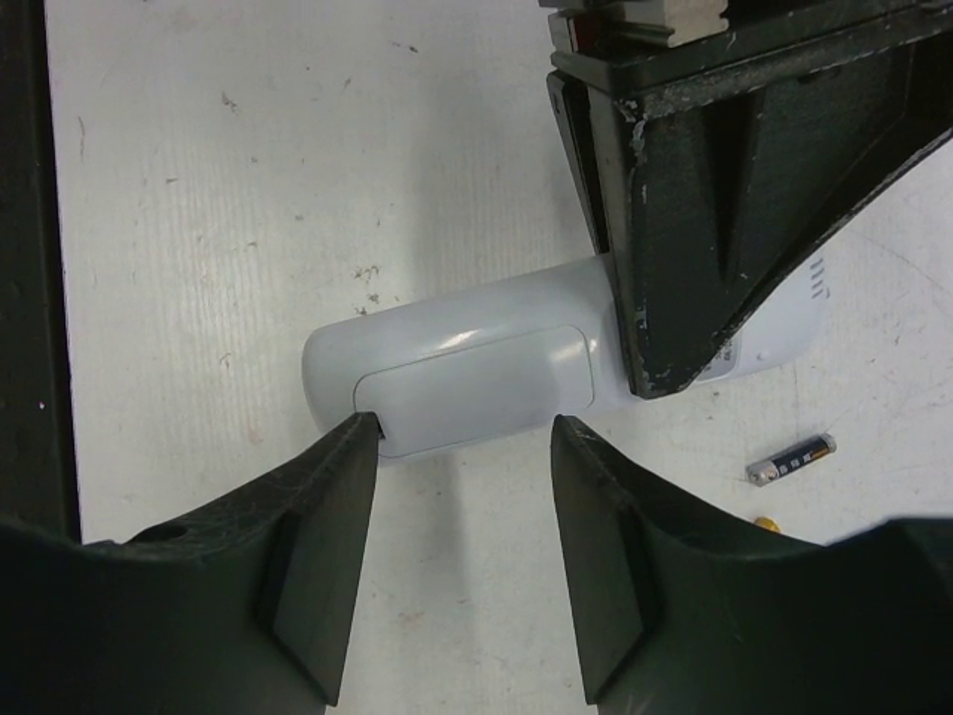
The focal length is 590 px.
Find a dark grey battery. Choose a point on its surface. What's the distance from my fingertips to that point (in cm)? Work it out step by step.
Where the fingertips would meet: pixel (461, 429), depth ≈ 14.9 cm
Dark grey battery: pixel (763, 472), depth ≈ 26.5 cm
Ahead = object depth - fingertip depth = 26.5 - 14.9 = 11.6 cm
Right of the fingertips ≈ 13.5 cm
Down from the fingertips ≈ 3.5 cm
Straight-line distance = sqrt(ahead^2 + right^2 + down^2) = sqrt(11.6^2 + 13.5^2 + 3.5^2) = 18.1 cm
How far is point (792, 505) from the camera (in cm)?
27.7
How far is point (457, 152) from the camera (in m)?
0.251
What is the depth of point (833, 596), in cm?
4.1
